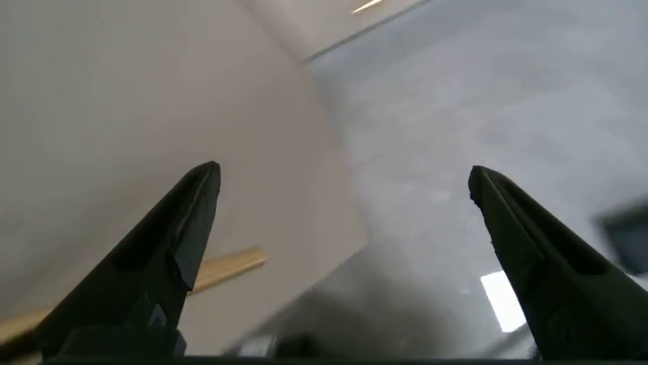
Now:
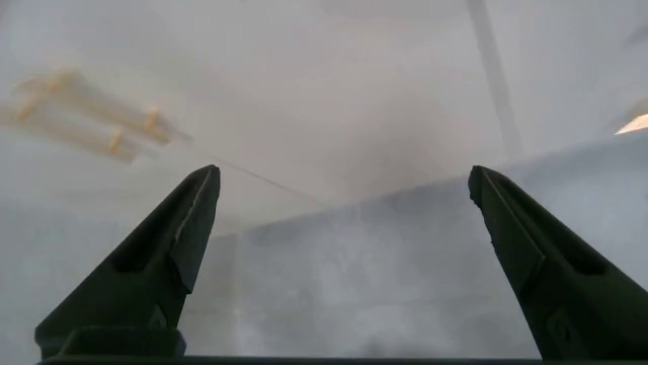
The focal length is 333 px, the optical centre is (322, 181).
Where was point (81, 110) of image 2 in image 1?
out of view
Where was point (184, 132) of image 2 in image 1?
out of view
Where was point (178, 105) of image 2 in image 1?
out of view
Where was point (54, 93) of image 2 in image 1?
out of view
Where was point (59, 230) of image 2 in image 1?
out of view
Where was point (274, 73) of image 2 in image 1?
out of view
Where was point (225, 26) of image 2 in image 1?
out of view
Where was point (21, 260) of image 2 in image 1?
out of view
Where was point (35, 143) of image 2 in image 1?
out of view
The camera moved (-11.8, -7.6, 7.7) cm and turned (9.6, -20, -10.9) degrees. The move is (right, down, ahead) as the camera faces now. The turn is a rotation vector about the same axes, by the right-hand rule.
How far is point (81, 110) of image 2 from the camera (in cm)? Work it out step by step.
Same point in image 1: out of view, so can't triangulate
Depth ≈ 32.5 cm
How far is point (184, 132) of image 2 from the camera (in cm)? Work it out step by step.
Same point in image 1: out of view, so can't triangulate
Depth ≈ 37.3 cm
